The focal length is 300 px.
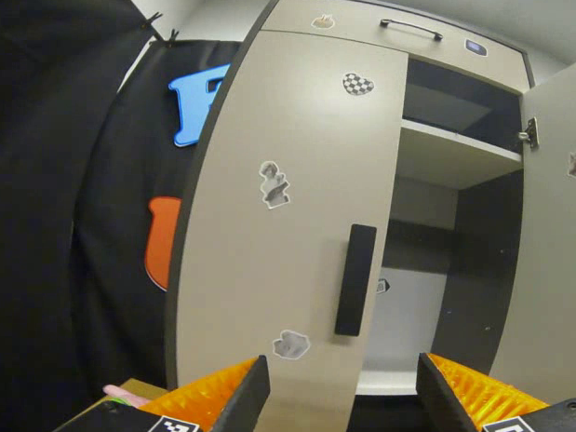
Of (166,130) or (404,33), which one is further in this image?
(166,130)

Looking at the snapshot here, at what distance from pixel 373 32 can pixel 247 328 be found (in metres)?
0.534

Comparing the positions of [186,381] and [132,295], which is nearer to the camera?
[186,381]

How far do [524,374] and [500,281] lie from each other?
194 millimetres

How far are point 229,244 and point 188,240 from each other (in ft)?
0.176

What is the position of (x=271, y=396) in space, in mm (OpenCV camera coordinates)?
(-37, 271, 334)

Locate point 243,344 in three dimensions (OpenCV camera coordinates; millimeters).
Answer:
(-63, 180, 343)

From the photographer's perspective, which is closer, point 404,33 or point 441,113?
point 404,33

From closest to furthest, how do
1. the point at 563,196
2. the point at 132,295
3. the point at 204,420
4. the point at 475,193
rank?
1. the point at 204,420
2. the point at 563,196
3. the point at 475,193
4. the point at 132,295

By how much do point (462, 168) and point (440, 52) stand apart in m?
0.248

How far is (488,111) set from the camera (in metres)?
0.466

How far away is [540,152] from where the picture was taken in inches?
12.59

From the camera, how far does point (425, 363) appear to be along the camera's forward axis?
116 mm

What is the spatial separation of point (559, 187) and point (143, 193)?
3.388 ft

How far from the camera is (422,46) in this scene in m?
0.382

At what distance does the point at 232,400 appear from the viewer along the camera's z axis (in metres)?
0.094

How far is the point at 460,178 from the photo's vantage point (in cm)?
53.2

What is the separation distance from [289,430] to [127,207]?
0.837 metres

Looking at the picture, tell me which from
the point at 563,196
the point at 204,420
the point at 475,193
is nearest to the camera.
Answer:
the point at 204,420

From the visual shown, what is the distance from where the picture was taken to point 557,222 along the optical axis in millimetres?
275

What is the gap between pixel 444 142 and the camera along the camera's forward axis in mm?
384

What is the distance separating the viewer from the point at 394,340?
61.7cm

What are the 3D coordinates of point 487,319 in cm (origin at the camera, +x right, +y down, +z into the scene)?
(34.5, 21.1, 41.1)
